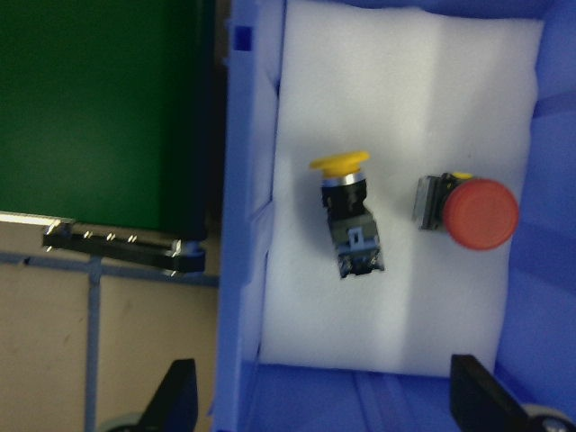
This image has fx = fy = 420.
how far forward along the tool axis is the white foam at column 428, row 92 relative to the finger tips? about 0.140 meters
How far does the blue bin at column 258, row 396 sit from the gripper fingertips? about 0.139 meters
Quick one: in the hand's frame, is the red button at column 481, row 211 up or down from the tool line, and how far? 0.054 meters up
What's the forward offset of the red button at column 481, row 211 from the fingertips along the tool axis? about 0.061 meters
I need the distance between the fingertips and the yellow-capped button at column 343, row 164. about 0.133 meters
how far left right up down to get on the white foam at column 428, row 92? 0.082 meters right, then 0.127 meters up
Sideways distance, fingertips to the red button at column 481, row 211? 0.086 meters right
